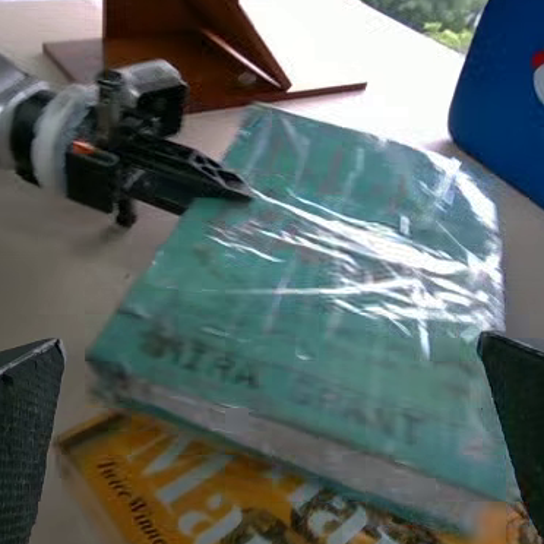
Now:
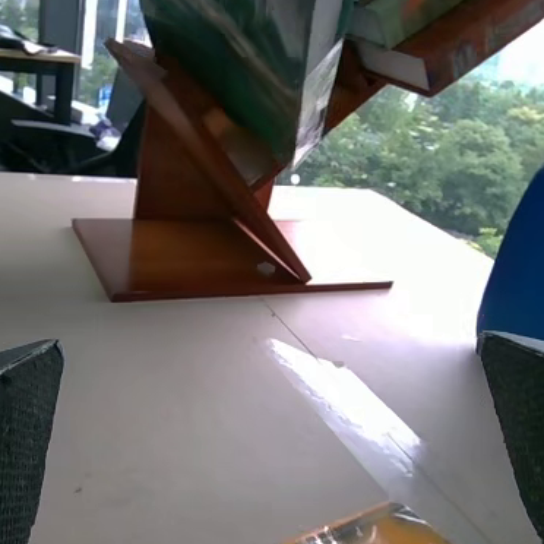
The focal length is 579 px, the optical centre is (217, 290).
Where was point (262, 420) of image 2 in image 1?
hidden
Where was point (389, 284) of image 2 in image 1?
[363, 85]
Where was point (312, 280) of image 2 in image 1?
[292, 87]
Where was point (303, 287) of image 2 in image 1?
[283, 95]
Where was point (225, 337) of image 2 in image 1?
[223, 148]
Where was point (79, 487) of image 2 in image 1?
hidden
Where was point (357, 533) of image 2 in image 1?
hidden
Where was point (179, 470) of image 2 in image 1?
hidden
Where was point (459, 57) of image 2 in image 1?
out of view
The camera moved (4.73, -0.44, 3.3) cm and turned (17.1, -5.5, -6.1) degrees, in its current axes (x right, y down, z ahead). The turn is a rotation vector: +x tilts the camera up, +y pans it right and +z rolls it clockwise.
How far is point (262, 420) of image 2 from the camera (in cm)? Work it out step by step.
Match in image 1: hidden, so can't triangulate
Depth by eye ≈ 35.4 cm
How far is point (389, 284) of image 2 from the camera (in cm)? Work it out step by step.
Match in image 1: (363, 85)
Lens distortion: small
Without the rotation = (363, 85) rotated by (-17.1, 5.5, 6.1) degrees = (426, 281)
Parallax in x = 426 − 389 = 37 px
Pixels from centre = 426 − 217 = 209 px
Depth = (focal length × move right − pixels from centre × move ahead) / parallax = (579 × 4.73 − 209 × 3.3) / 37 = (2738.67 − 689.7) / 37 = 2048.97 / 37 = 55.4 cm
